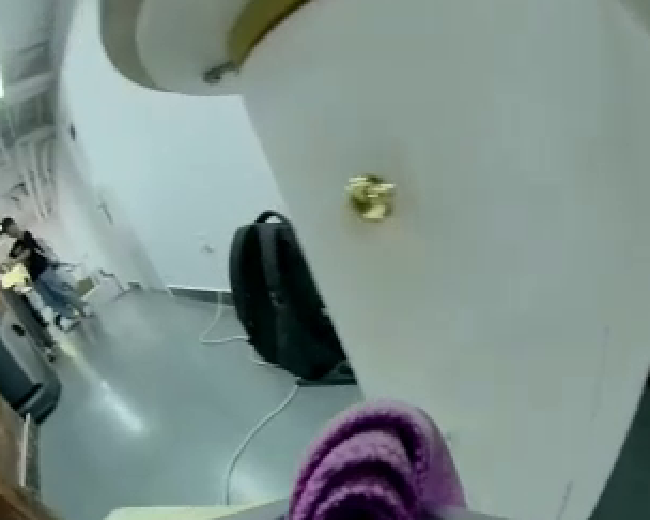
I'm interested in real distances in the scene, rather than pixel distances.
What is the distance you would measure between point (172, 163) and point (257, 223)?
918 mm

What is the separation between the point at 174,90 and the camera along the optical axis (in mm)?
305

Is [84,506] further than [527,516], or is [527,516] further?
[84,506]

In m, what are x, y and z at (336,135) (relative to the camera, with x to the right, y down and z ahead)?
(0.006, -0.069, 0.179)

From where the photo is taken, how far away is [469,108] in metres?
0.140

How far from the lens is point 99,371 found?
1808 millimetres

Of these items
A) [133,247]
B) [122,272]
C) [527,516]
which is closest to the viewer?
[527,516]

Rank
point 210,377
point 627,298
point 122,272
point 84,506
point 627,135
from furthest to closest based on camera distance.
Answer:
1. point 122,272
2. point 210,377
3. point 84,506
4. point 627,298
5. point 627,135

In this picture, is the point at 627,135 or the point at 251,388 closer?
the point at 627,135

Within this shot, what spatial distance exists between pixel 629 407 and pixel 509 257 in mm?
254

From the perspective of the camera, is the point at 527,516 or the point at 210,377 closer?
the point at 527,516

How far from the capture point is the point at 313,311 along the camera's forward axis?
94.1 cm

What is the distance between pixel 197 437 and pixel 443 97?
1119mm

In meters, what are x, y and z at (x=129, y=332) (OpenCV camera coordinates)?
(-1.531, 0.500, 2.283)

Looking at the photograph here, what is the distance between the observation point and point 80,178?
125.84 inches

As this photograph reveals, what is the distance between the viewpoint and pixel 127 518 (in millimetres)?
202

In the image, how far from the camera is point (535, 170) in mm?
141

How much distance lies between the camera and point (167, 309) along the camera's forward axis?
7.990 ft

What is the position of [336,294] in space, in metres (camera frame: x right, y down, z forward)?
(0.009, 0.027, 0.262)

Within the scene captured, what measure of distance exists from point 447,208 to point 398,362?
0.434ft

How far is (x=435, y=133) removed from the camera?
0.493 ft

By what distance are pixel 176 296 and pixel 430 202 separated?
2.863 meters

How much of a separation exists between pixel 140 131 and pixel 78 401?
1550 mm
